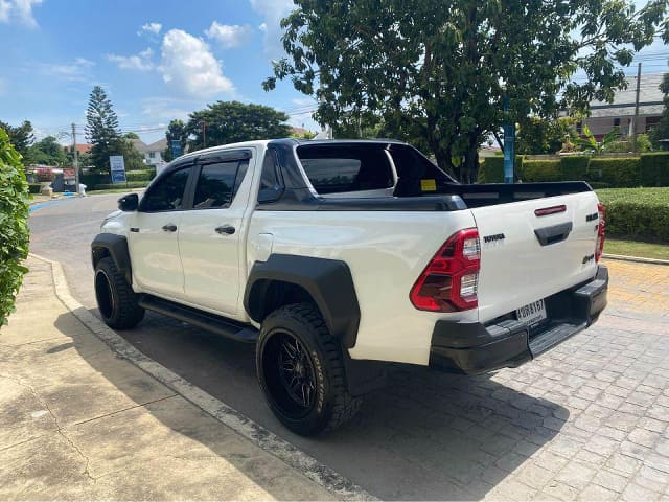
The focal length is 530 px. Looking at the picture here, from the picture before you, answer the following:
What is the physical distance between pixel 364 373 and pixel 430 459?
0.65 metres

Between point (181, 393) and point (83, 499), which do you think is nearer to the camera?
point (83, 499)

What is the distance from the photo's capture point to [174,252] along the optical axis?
187 inches

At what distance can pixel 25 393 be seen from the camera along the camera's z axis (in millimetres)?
4176

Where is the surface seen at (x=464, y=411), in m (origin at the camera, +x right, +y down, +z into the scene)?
(0.92, 1.14, 3.78)

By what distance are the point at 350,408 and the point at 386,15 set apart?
7.26 m

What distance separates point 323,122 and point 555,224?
726 cm

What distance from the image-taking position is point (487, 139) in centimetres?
959

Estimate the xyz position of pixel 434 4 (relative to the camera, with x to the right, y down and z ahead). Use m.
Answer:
(1.47, -3.63, 7.84)

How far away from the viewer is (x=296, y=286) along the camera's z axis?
3553 mm

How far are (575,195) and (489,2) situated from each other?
182 inches

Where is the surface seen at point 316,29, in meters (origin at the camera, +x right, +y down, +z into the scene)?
(-0.31, -3.78, 9.11)

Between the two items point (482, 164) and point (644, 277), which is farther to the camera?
point (482, 164)

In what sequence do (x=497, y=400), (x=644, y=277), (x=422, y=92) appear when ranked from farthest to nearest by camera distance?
(x=422, y=92)
(x=644, y=277)
(x=497, y=400)

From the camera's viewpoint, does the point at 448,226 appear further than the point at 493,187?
No

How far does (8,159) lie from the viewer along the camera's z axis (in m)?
4.21

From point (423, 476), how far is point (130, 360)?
10.1 ft

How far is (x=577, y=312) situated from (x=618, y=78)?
6669 mm

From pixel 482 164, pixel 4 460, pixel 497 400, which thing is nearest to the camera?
pixel 4 460

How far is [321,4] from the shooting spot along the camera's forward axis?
896 cm

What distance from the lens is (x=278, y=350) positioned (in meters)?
3.66

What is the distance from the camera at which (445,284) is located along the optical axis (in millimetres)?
2717

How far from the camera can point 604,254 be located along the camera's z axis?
8.62 m
